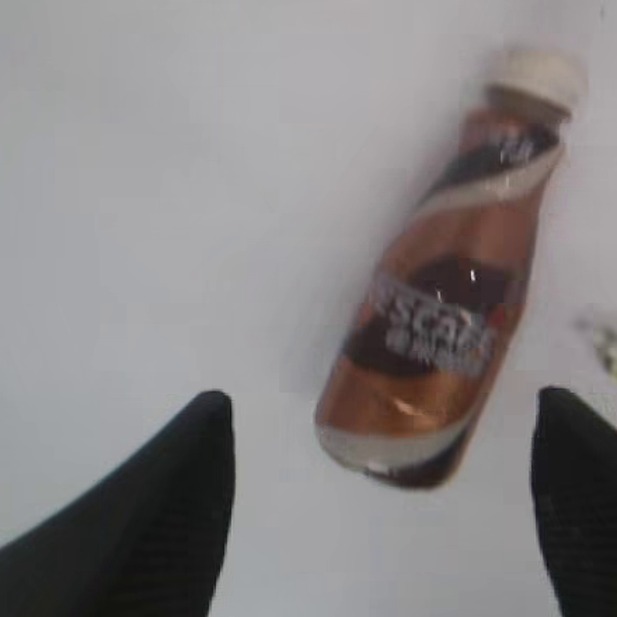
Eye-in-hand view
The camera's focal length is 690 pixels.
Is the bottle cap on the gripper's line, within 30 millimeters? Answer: nope
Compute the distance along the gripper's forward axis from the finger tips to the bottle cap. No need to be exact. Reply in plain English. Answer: Estimated 142 millimeters.
